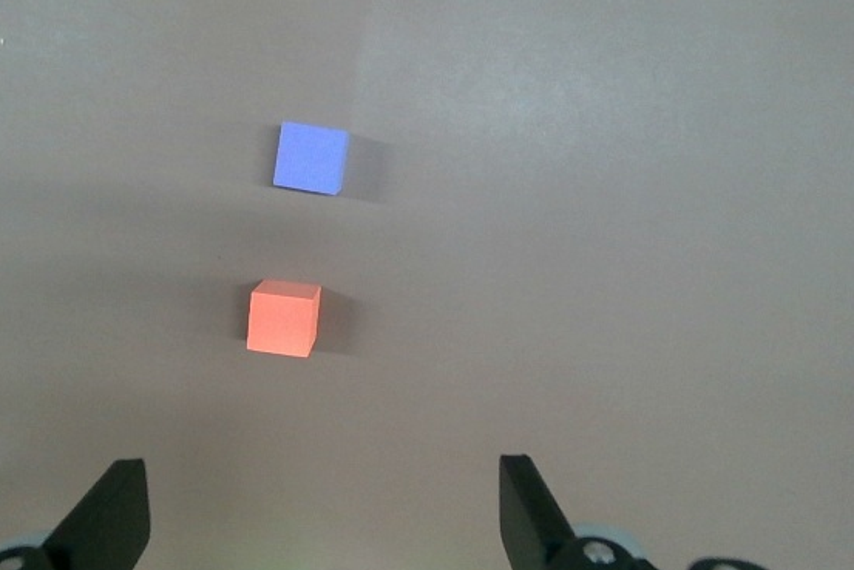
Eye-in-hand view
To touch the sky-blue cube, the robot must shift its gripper 3.6cm left, 9.1cm up and 41.3cm forward.
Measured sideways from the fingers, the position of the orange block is 6.4cm left.
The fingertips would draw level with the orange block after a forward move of 42.4cm.
